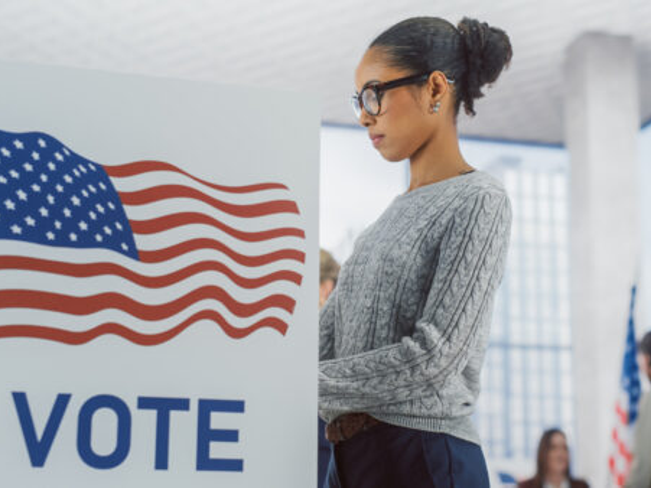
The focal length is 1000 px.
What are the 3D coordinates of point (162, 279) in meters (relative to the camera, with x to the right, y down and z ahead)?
(-0.17, 0.04, 1.07)

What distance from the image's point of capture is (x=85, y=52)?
8.25 metres

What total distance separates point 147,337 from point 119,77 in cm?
28

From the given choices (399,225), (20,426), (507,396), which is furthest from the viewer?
(507,396)

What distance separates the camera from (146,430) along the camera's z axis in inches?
40.5

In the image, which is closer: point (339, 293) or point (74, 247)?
point (74, 247)

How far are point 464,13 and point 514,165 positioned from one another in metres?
2.84

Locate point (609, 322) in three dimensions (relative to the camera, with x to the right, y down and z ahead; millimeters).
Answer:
(2154, 596, 7573)

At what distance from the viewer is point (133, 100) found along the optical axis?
1.08 m

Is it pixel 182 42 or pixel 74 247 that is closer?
pixel 74 247

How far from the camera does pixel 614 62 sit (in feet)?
26.4

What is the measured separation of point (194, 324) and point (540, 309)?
8.53 meters

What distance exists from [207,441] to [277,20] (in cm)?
706

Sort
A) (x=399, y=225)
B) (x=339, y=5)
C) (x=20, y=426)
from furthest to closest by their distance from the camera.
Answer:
1. (x=339, y=5)
2. (x=399, y=225)
3. (x=20, y=426)

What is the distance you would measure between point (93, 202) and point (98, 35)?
7.28 m

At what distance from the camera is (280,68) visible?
8667 millimetres

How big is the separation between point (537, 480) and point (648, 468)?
1.49 meters

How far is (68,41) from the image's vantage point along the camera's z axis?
8066 millimetres

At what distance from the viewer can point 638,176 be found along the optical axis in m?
7.97

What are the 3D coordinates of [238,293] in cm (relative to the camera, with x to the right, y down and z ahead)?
(-9, 5, 108)

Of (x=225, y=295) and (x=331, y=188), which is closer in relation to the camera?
(x=225, y=295)

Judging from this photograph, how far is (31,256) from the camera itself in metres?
1.03

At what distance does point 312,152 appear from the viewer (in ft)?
3.67
